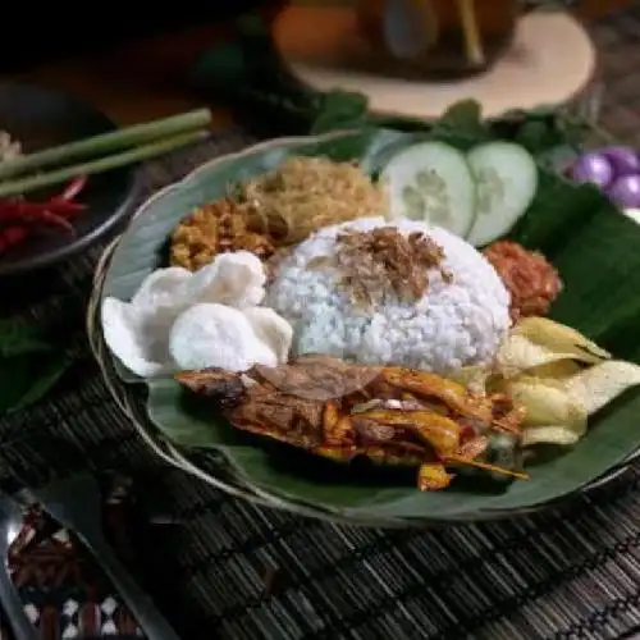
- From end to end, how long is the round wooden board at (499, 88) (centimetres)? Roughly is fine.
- 19 centimeters.
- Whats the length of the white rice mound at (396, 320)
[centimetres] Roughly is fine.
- 11 centimeters.
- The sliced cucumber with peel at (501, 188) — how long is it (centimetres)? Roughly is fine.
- 5 centimeters.
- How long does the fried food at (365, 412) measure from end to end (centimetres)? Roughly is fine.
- 14 centimeters.
